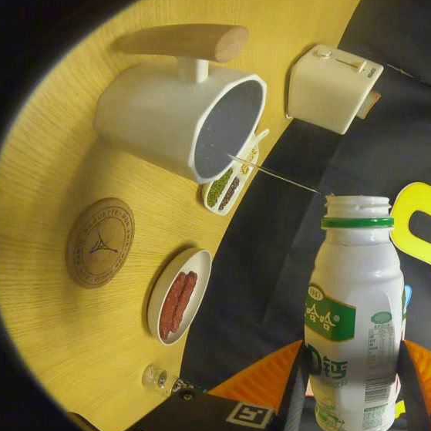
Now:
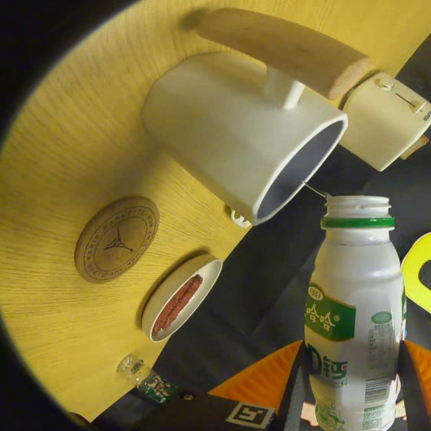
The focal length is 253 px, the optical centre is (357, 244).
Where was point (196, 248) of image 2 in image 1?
[180, 244]
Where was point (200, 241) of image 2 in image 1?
[182, 236]
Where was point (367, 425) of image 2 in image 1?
moved
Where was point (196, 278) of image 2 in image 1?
[191, 275]
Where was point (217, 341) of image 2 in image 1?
[232, 335]
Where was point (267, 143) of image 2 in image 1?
[187, 110]
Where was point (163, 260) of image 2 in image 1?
[150, 260]
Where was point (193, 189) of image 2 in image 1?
[158, 183]
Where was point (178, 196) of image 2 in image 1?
[146, 192]
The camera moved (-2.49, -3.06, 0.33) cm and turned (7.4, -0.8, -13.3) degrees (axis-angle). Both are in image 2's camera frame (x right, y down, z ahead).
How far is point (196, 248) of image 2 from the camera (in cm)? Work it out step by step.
Match in image 1: (180, 244)
Lens distortion: too large to triangulate
Depth by eye ≈ 31.9 cm
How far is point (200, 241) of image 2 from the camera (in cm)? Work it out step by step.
Match in image 1: (182, 236)
Lens distortion: too large to triangulate
Depth by eye ≈ 31.9 cm
